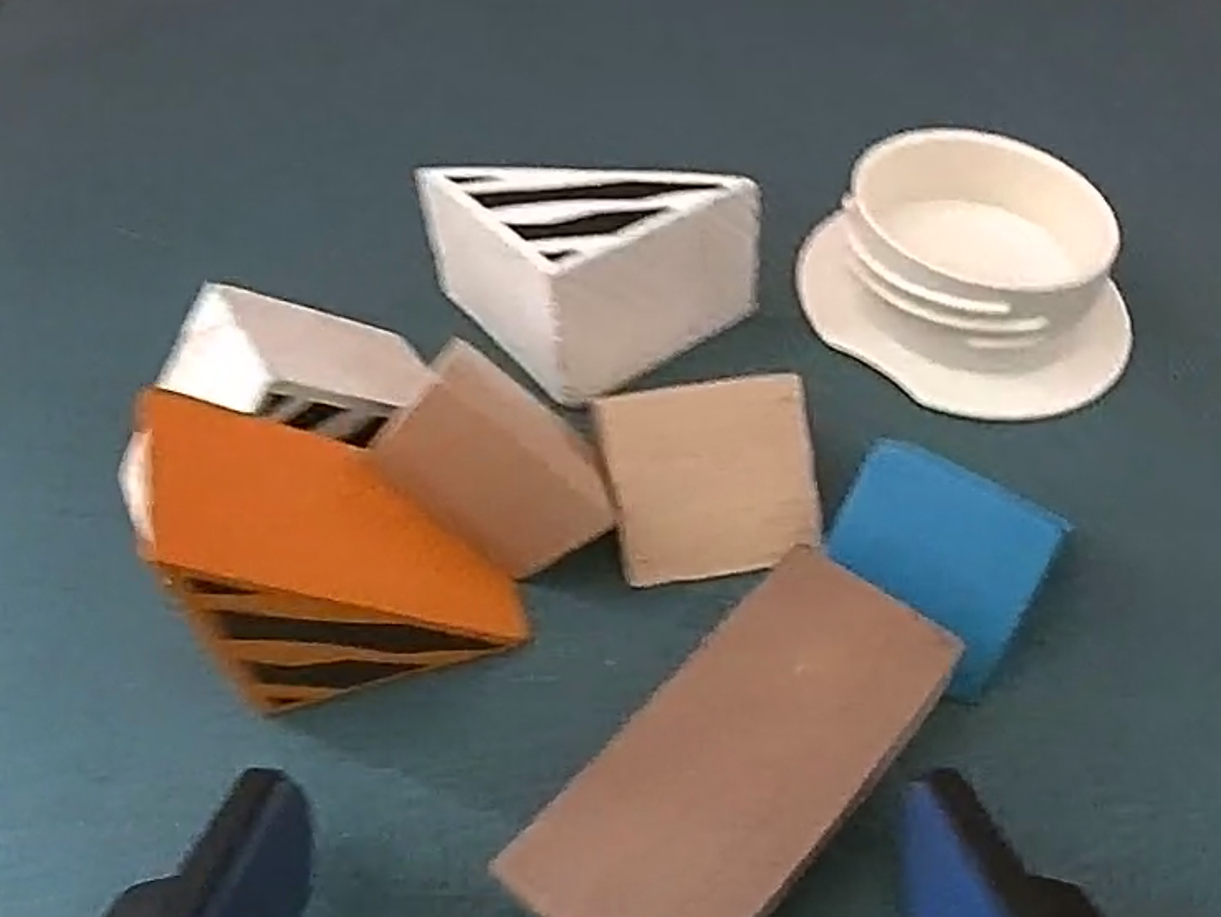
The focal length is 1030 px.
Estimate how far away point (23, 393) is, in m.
0.19
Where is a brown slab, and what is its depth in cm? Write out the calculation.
Pixel: (480, 451)
Opposite edges: (413, 401), (590, 540)
Size in the image = √((590 − 413)² + (540 − 401)²) = 225 px
Real size ≈ 3.1 cm
Distance = focal length × real size / size in the image = 1030 × 3.1 / 225 = 14.2 cm
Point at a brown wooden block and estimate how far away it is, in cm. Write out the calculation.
Pixel: (728, 780)
Opposite edges: (654, 694), (821, 844)
Size in the image = √((821 − 654)² + (844 − 694)²) = 224 px
Real size ≈ 2.7 cm
Distance = focal length × real size / size in the image = 1030 × 2.7 / 224 = 12.4 cm
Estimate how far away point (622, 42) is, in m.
0.26
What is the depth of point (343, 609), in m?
0.12
